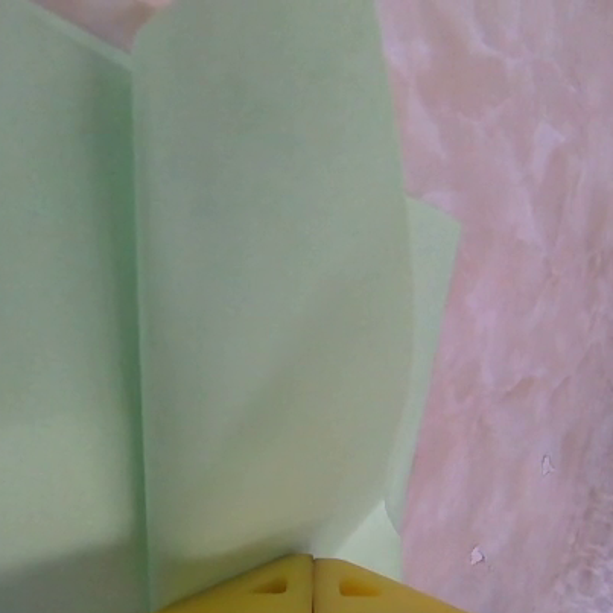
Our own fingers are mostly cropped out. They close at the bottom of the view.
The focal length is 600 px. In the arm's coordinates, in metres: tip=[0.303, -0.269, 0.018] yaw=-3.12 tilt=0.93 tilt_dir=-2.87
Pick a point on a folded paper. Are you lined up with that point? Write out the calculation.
Folded paper: at (61, 304)
Going straight down, the gripper lands at: (287, 576)
Offset right in the image ≈ -0.034 m
Offset up in the image ≈ 0.048 m
Image right, in the arm's axes = (cos(yaw), sin(yaw)) = (cos(-3.12), sin(-3.12)) = (-1.000, -0.022)
Image up, in the arm's axes = (-sin(yaw), cos(yaw)) = (0.022, -1.000)
Move = offset right · image right + offset up · image up = -0.034 · (-1.000, -0.022) + 0.048 · (0.022, -1.000) = (0.035, -0.047) m
Target = tip + move = (0.303, -0.269) + (0.035, -0.047) = (0.338, -0.316) m
Distance to move = √(0.035² + (-0.047)²) = 0.059 m
Lined up (within 0.02 m)? 0.059 ≥ 0.02, so no
